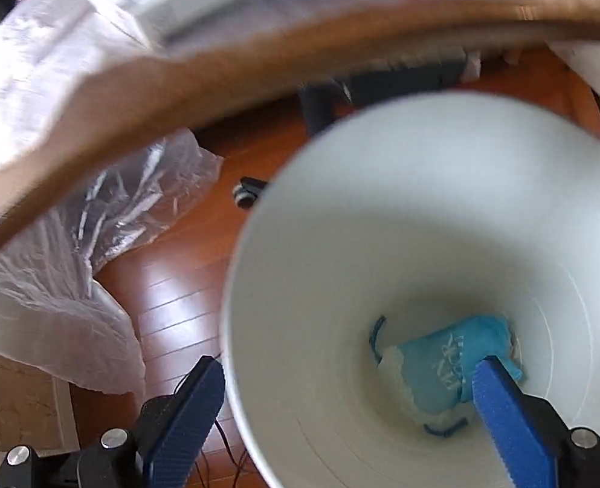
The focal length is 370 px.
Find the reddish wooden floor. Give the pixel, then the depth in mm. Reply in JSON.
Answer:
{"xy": [169, 311], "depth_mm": 999}

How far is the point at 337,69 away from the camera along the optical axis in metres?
0.10

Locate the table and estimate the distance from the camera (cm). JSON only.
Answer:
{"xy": [411, 27], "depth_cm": 9.4}

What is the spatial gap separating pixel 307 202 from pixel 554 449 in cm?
17.2

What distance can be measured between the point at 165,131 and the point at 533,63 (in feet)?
5.07

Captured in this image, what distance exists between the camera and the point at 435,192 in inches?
9.33

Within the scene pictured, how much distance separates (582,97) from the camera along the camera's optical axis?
104.5cm

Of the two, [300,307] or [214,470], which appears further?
[214,470]

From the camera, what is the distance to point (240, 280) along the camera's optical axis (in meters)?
0.18

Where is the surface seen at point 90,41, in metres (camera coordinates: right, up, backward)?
(-0.093, 0.087, -0.124)

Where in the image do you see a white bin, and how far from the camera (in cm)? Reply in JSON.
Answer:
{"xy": [562, 251], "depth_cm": 23.7}

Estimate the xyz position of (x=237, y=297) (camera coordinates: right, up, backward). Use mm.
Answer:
(-30, -25, -176)

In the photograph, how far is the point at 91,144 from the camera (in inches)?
3.69

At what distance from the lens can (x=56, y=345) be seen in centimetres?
30.2

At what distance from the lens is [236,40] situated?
0.322ft

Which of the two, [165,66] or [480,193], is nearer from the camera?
[165,66]

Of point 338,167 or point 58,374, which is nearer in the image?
point 338,167

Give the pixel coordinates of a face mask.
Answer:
(450,369)

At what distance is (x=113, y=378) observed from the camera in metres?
0.40

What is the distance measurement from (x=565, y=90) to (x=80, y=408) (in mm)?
2008

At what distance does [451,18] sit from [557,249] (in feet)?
0.74
